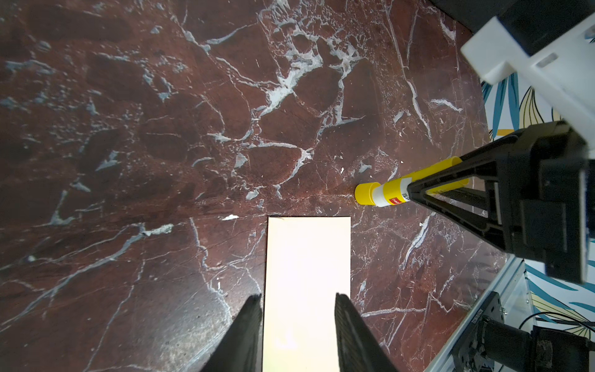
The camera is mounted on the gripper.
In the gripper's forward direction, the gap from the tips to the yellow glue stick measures 0.153 metres.
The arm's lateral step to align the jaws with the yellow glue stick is 0.090 metres to the right.
